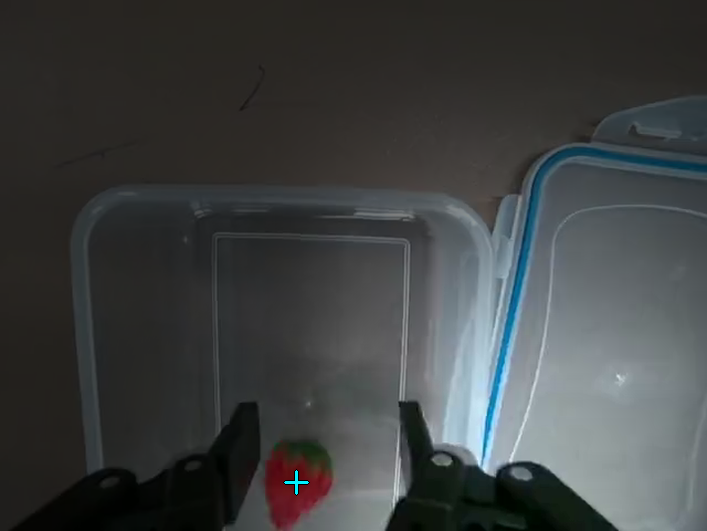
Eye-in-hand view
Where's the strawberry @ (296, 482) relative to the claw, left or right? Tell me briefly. My answer: left.
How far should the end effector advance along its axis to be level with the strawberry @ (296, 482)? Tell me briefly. 2 centimetres more.
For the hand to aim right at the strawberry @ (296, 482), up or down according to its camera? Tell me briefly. Needs to go down.
